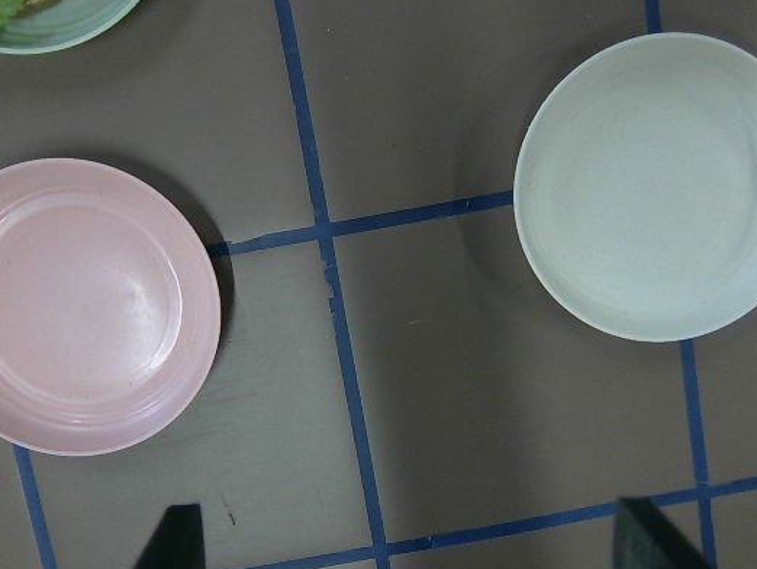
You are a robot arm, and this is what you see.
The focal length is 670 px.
Would a person facing the camera need to reach to their left to get the cream-white plate at (663, 187)? Answer: yes
Is the cream-white plate at (663, 187) less or more of a hazard to an arm working on the right side of the view than to one on the left? Answer: more
